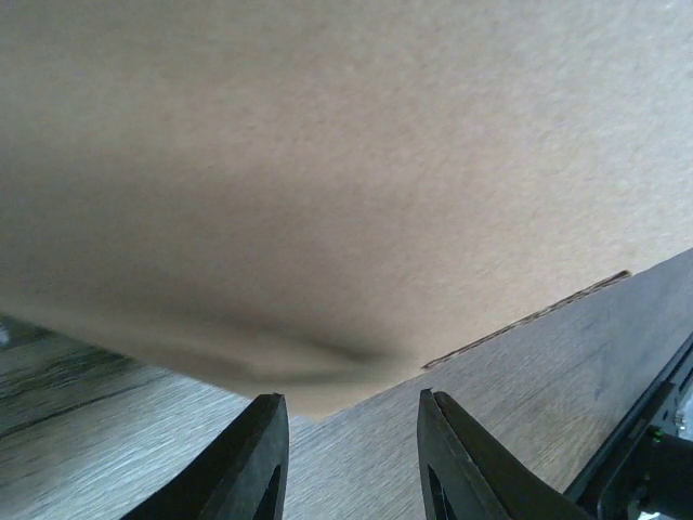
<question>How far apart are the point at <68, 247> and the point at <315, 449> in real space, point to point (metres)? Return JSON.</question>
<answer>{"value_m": 0.104}</answer>
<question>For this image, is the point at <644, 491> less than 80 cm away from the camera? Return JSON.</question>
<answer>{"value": true}</answer>
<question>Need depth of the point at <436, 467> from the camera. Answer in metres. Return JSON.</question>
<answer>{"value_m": 0.084}</answer>
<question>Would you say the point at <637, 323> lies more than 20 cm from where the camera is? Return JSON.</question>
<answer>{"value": true}</answer>
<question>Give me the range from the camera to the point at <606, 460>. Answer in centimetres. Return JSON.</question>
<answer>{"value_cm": 32.2}</answer>
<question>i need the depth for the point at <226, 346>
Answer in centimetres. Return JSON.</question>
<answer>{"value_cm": 11.4}</answer>
